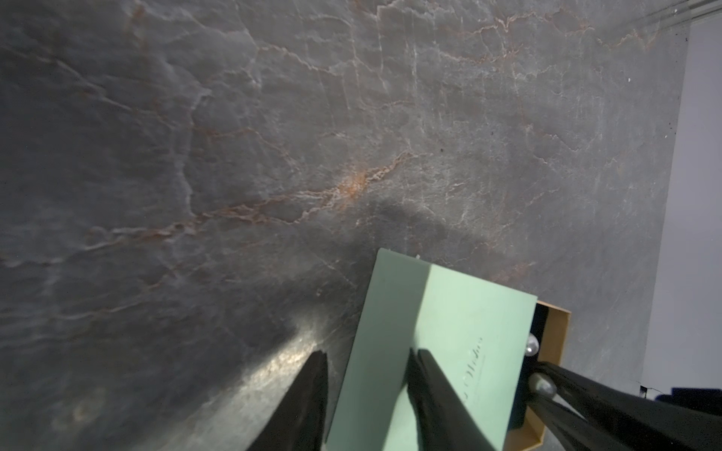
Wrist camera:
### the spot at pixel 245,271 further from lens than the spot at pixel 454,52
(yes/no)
no

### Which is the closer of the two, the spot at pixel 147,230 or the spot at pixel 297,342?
the spot at pixel 147,230

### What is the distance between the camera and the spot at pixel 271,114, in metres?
0.094 metres

